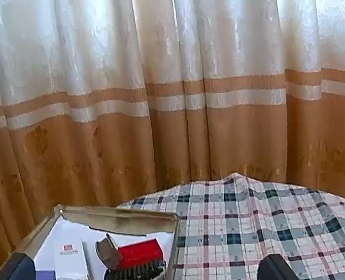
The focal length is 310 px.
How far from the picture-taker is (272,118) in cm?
66.6

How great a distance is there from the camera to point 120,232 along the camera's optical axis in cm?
44.9

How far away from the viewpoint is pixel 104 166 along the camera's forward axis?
0.780 m

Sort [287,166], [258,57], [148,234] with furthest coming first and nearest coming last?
1. [287,166]
2. [258,57]
3. [148,234]

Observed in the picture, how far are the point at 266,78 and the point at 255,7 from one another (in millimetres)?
156

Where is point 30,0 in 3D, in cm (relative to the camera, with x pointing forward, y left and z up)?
(68.1, 35.2, 36.8)

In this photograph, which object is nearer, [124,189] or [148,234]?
[148,234]

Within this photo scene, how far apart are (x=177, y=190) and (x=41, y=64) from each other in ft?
1.632

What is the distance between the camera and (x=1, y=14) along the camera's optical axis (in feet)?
2.142

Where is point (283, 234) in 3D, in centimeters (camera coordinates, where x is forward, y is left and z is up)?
(42.8, -16.8, -13.6)

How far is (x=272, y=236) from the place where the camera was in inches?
16.59

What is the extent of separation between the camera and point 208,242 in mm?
432

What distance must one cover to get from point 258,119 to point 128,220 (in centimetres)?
39.2

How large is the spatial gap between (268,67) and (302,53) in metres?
0.102

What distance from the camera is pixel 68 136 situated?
817 millimetres

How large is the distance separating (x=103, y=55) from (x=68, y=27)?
11.8 cm

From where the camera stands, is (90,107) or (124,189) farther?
(124,189)

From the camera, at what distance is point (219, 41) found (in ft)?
2.132

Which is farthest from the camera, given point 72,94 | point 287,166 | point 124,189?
point 124,189

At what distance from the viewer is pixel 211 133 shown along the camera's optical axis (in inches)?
28.11

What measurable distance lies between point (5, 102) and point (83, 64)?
9.19 inches

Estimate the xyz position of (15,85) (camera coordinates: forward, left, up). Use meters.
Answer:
(0.712, 0.391, 0.145)

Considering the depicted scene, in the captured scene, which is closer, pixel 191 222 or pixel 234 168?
pixel 191 222
